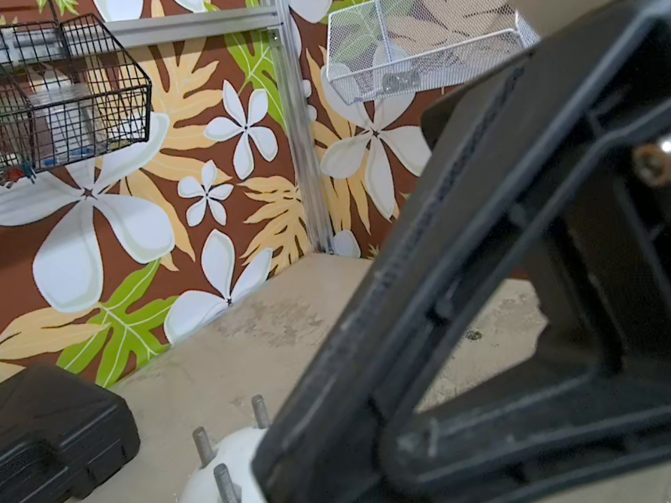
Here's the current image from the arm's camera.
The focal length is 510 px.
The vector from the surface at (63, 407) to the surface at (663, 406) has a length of 548 mm.
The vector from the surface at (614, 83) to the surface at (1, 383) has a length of 689 mm.
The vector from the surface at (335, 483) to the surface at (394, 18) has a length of 743 mm.
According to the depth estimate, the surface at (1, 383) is 597 mm from the camera.
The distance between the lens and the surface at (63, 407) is 510 mm.
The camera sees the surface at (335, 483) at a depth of 67 mm.
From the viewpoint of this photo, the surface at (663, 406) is 73 mm away.
